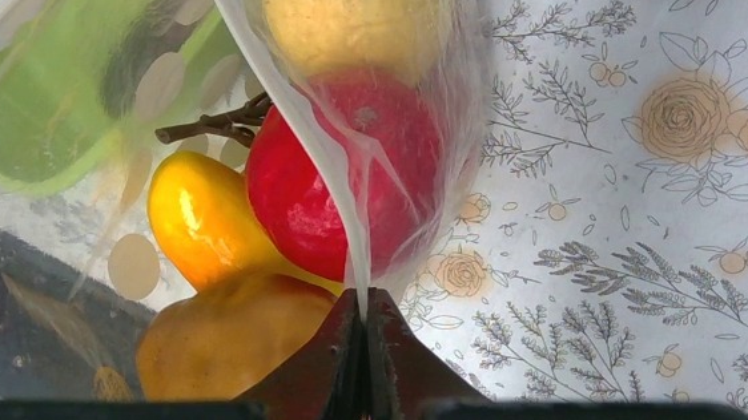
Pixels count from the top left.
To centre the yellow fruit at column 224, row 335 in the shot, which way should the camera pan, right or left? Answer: left
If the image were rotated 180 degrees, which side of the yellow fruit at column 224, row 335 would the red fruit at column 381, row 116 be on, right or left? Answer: left
